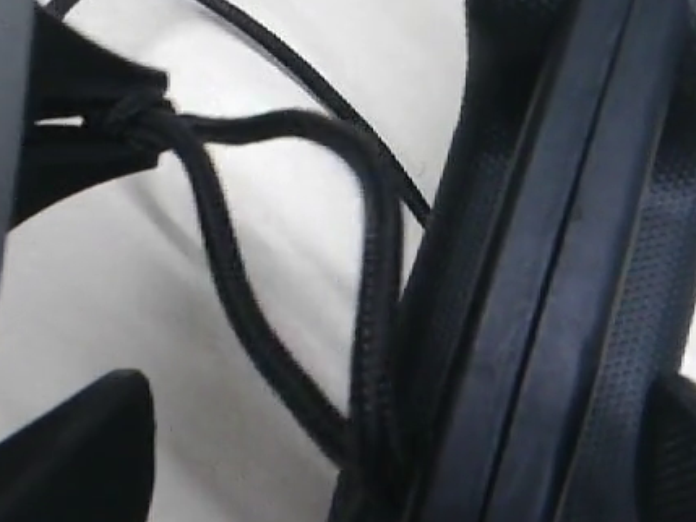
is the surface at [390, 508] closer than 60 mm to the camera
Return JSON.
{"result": false}

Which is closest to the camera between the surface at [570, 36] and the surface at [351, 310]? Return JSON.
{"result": "surface at [570, 36]"}

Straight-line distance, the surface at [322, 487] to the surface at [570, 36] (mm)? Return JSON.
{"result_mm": 241}

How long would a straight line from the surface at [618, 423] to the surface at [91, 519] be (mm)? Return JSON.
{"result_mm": 85}

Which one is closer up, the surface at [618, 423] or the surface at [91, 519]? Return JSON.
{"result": "surface at [91, 519]"}

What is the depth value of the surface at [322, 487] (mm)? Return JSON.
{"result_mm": 322}

